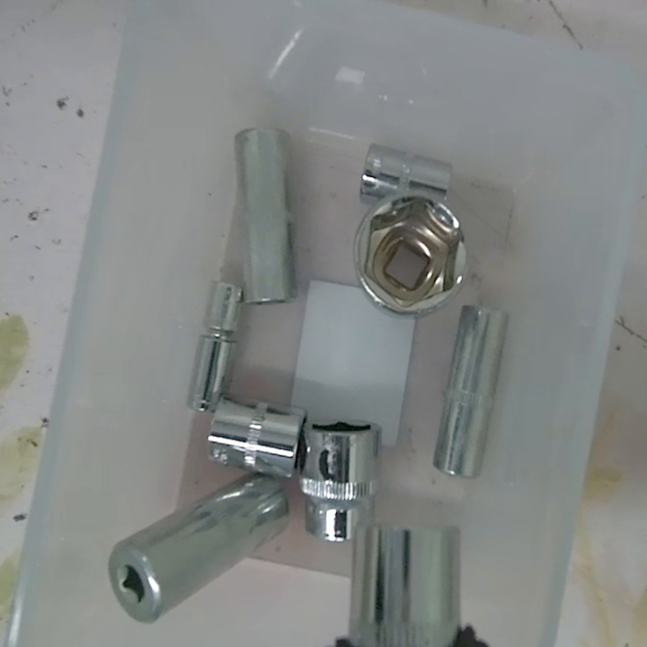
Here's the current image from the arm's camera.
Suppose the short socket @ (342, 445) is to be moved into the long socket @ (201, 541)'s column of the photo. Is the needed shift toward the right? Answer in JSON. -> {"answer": "no"}
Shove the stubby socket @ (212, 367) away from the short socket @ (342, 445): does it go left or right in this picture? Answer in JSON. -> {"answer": "left"}
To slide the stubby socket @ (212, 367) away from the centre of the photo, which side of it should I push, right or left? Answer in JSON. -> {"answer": "right"}
